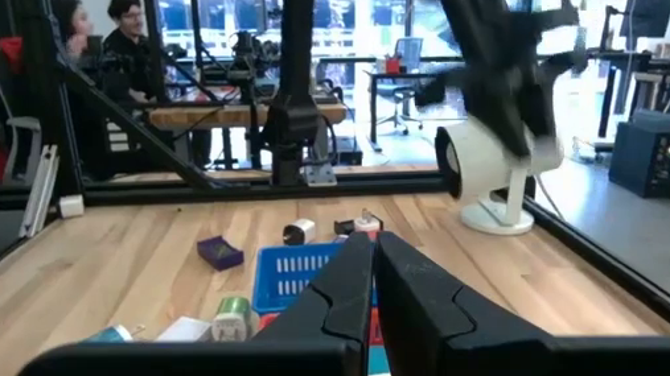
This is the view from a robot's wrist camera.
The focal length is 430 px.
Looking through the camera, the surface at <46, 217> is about 26 in away.
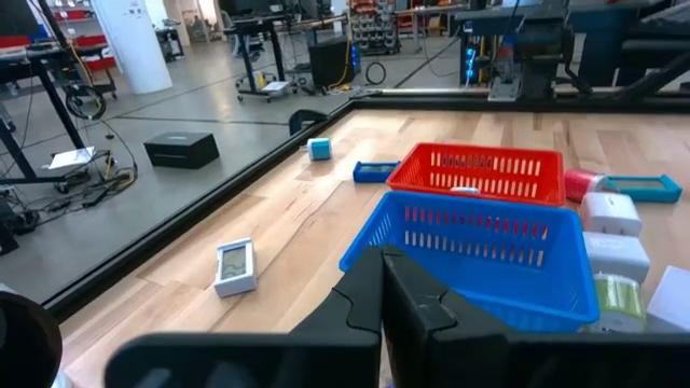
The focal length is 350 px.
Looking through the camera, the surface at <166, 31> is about 219 in away.
